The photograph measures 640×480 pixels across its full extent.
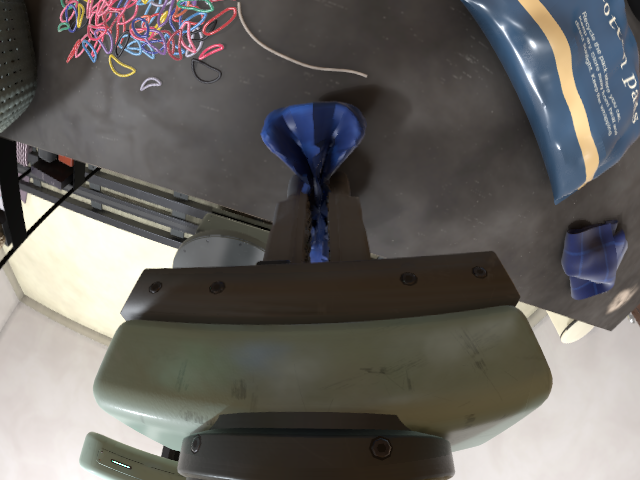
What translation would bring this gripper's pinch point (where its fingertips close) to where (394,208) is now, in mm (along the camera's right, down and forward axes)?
(54, 6, 42)

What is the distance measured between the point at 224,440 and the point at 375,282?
0.05m

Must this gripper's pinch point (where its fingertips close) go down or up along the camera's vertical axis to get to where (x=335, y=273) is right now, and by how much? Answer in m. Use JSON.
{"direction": "down", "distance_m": 0.038}

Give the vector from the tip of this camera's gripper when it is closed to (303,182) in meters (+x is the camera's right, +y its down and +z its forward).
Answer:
(-0.008, 0.000, -0.015)

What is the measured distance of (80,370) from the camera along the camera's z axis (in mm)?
1412

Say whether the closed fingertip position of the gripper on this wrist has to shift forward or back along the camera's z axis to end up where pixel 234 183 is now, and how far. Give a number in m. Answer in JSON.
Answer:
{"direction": "forward", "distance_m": 0.031}

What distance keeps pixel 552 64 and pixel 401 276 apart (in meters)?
0.14

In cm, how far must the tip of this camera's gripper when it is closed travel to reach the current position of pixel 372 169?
4.5

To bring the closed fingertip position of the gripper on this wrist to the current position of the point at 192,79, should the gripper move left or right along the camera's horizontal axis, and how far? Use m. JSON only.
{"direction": "left", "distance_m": 0.077}

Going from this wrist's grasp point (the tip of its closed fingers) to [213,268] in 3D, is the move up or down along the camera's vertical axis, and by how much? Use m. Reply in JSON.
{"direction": "down", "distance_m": 0.037}

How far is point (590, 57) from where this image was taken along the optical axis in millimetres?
88

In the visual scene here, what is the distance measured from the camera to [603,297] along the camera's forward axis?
0.29 meters

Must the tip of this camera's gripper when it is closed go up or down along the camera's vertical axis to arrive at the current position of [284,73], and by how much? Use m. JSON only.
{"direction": "up", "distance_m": 0.066}

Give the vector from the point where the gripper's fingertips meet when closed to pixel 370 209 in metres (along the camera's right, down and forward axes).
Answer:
(0.036, 0.007, 0.043)

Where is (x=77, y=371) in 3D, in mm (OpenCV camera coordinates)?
(-1710, 927, 1393)

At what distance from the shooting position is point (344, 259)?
0.10m

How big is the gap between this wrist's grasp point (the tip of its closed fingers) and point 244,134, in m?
0.06

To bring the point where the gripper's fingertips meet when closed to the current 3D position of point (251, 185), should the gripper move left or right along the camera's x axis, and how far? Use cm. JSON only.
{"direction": "left", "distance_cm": 4.7}

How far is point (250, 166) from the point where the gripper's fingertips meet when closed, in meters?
0.06

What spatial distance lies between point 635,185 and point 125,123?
0.47m
